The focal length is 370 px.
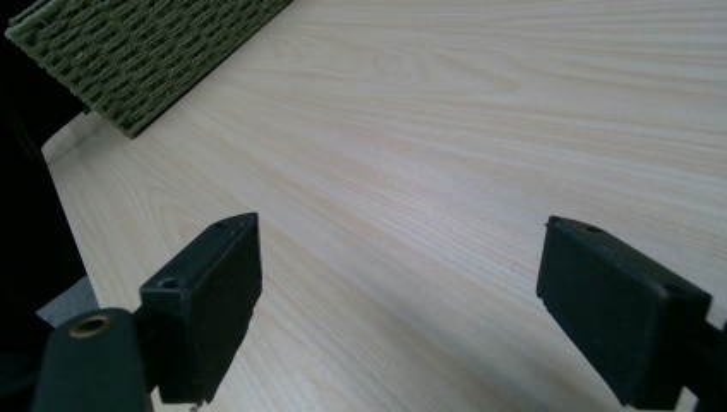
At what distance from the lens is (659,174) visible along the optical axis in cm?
13.6

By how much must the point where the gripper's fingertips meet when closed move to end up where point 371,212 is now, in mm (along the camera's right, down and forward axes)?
(-5, -6, 74)

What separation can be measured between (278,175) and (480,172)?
0.126 m

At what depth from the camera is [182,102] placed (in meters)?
0.391

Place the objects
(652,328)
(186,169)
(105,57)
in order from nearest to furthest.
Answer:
(652,328) < (186,169) < (105,57)

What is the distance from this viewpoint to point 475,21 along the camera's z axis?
9.68 inches

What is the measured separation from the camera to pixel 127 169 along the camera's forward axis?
34.7cm

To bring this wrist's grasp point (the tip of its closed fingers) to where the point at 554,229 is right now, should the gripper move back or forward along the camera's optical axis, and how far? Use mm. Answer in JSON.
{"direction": "back", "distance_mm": 27}

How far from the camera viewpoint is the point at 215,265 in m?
0.074

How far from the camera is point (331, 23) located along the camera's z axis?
1.139 ft

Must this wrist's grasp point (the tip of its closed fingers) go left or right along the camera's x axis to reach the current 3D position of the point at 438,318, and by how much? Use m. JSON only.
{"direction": "right", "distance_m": 0.019}

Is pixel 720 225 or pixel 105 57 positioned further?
pixel 105 57

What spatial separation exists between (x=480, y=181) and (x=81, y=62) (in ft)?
1.224

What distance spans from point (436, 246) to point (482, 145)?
5.8 cm

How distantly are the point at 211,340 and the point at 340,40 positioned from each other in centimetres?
29.6

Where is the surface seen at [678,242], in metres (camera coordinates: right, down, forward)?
(0.103, 0.012, 0.120)

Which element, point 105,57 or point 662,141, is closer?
point 662,141

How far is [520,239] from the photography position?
0.144 meters

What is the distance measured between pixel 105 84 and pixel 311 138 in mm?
249

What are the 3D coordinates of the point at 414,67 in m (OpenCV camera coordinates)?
(0.034, -0.092, 0.245)

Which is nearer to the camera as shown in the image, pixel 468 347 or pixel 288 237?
pixel 468 347

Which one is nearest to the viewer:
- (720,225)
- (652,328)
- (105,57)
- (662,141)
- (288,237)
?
(652,328)

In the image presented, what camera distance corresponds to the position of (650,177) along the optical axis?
0.448 feet

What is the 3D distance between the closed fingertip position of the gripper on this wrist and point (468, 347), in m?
0.052

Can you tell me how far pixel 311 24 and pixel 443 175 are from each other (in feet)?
0.867

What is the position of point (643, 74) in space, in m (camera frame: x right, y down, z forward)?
(0.126, -0.059, 0.165)

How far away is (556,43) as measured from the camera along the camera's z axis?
20.0cm
